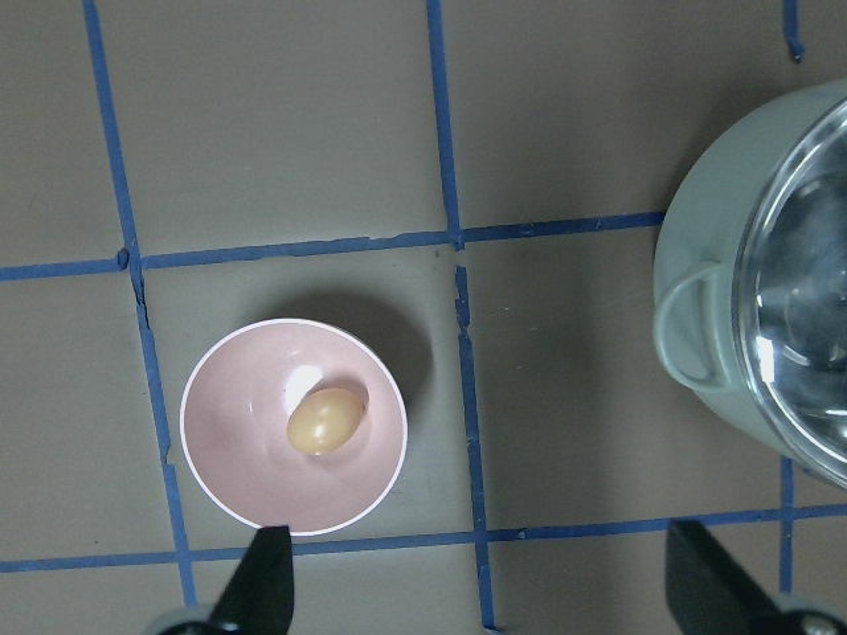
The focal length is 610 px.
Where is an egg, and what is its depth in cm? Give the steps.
Position in the image: (324, 420)
Edge pixels: (308, 453), (340, 390)
Apparent size = sqrt((340 - 308)^2 + (453 - 390)^2) = 71 px
Physical size ≈ 5.1 cm
Depth = focal length * physical size / apparent size = 610 * 5.1 / 71 = 43.8 cm
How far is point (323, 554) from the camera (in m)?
0.49
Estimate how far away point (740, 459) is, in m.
0.47
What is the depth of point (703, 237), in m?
0.38
